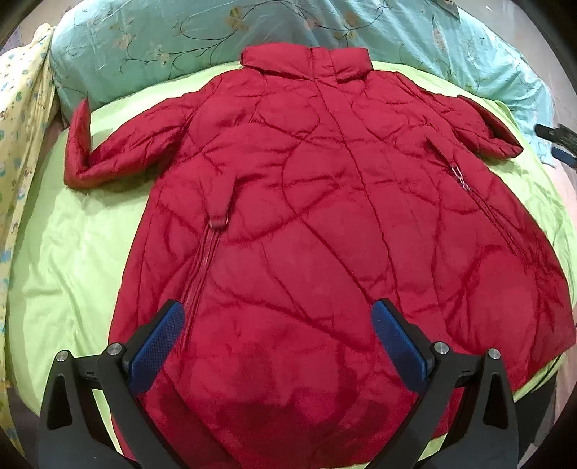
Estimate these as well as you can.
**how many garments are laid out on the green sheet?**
One

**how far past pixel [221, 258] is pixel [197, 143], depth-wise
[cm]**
6.2

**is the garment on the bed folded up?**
No, it's spread out flat.

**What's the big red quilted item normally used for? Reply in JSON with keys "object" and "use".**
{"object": "red quilted coat", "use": "worn over other clothes to keep warm"}

